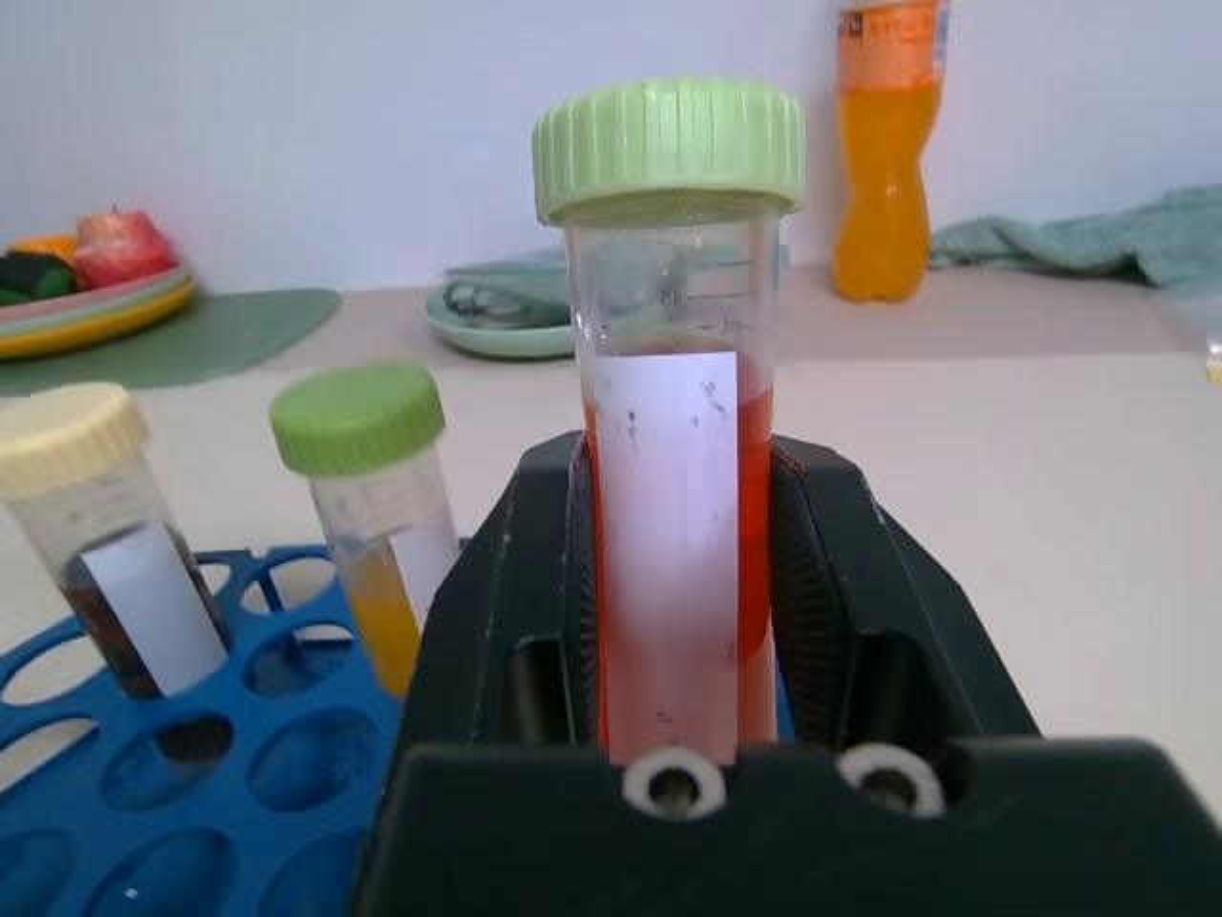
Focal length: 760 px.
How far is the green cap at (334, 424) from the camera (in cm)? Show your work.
Physical span ~ 3.4 cm
Edge pixels: (277, 439), (438, 399)
Apparent span = sqrt((438 - 277)**2 + (439 - 399)**2) = 166 px
Distance from the camera = focal length * physical span / apparent span = 760 * 3.4 / 166 = 15.6 cm
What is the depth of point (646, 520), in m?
0.090
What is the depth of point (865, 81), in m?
0.454
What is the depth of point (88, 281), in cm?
63.7
